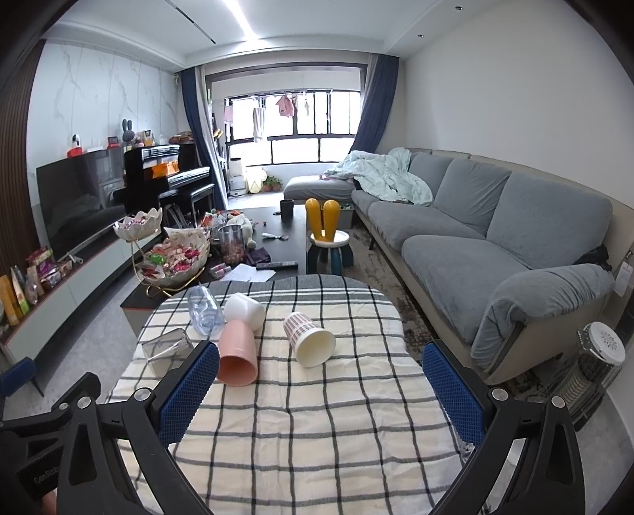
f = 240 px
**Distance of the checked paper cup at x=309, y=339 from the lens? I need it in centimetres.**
about 37.6 centimetres

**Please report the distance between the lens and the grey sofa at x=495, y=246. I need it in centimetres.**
about 110.4 centimetres

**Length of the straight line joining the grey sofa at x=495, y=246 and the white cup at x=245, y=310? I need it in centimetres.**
about 132.1 centimetres

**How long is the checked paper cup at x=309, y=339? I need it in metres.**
about 0.101 metres

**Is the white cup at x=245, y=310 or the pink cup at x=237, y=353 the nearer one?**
the pink cup

